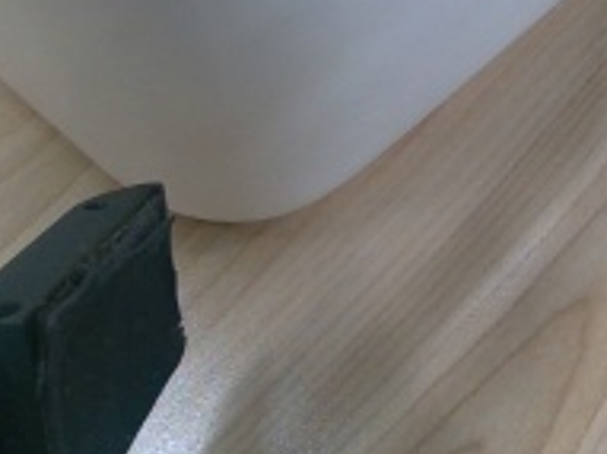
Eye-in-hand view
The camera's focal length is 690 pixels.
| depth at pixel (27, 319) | 2.8 in |
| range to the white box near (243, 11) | 3.9 in |
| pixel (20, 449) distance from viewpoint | 2.9 in |
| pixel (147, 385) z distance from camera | 3.8 in |
